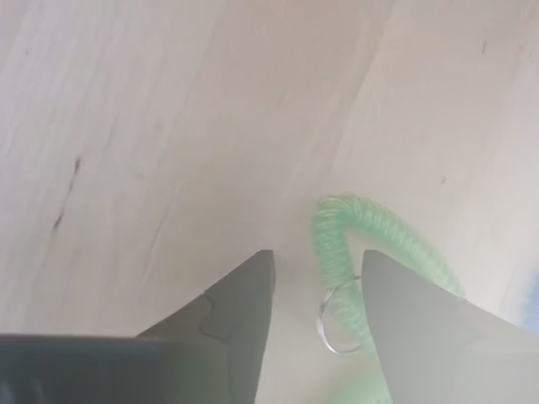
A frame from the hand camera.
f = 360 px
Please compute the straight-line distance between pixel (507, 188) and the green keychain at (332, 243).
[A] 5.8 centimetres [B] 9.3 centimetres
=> [A]
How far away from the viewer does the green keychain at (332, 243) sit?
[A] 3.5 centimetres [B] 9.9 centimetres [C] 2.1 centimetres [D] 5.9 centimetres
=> [B]
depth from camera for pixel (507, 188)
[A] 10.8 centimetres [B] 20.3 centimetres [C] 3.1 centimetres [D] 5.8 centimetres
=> [A]
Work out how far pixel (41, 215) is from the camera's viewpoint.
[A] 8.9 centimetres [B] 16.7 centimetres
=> [A]
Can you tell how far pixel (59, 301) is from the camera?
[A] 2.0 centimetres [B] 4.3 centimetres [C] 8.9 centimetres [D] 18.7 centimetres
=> [C]
